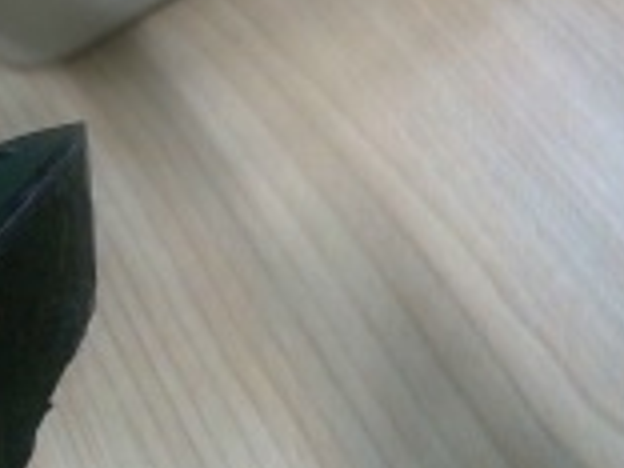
How far off is the point at column 38, row 18 from the point at column 398, row 122, in cm? -> 9 cm
How far off is the point at column 230, row 198 from the point at column 170, row 370, in cm? -> 4 cm
How far off is the point at column 34, row 234 from the point at column 246, row 130, in cm? -> 13 cm
Who's closer to the camera, the point at column 230, row 198 or the point at column 542, row 390? -> the point at column 542, row 390
Let me know the depth of the point at column 38, row 18. (in cm) -> 21 cm
nearer the camera? the point at column 170, row 370 or the point at column 34, row 234 -> the point at column 34, row 234
